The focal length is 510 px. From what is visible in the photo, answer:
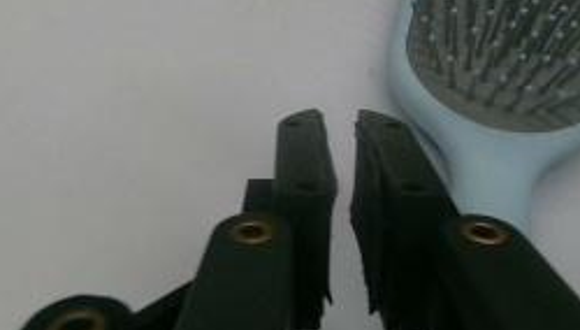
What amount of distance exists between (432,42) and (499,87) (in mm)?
24

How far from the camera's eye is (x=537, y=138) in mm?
139

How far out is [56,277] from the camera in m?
0.141

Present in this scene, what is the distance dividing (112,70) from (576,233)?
0.518 ft

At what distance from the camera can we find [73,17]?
0.638 feet

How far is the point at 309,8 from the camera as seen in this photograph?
0.634ft

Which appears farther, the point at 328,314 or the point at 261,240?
the point at 328,314

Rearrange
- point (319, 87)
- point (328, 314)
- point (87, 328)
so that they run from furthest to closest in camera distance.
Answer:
point (319, 87)
point (328, 314)
point (87, 328)

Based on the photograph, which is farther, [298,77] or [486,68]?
[298,77]

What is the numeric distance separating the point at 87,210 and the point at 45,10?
0.094 meters

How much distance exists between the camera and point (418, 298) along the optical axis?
80mm

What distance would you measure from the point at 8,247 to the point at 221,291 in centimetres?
11.2

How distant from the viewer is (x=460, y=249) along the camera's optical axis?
6.9cm

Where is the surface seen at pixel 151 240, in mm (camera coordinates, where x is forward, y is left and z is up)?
(146, 39, -21)

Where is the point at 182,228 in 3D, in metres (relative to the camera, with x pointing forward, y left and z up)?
(0.147, 0.031, -0.018)

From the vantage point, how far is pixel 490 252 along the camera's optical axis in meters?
0.069

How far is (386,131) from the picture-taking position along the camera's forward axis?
0.322ft

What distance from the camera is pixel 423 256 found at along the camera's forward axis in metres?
0.078

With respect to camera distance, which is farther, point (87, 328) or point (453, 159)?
point (453, 159)

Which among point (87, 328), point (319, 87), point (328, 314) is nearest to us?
point (87, 328)

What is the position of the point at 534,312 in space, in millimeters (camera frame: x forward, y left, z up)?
(58, -28, -17)

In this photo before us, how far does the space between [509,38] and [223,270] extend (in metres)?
0.115

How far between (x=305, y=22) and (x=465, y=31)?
64 millimetres
